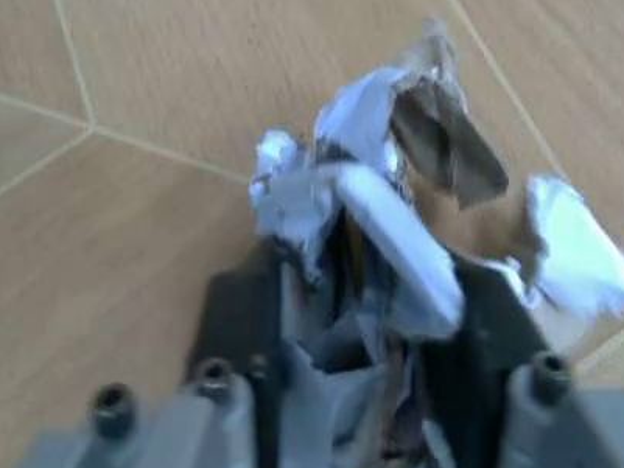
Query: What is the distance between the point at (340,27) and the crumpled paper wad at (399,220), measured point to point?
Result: 12.3 centimeters
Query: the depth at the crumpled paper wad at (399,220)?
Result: 11.6 centimeters
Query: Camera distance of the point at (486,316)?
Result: 10.6 centimeters
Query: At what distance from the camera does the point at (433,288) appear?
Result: 11.1 centimeters
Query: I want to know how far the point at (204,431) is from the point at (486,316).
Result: 6.1 centimeters
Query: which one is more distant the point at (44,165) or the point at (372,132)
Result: the point at (44,165)
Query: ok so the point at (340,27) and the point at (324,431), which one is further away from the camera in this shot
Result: the point at (340,27)
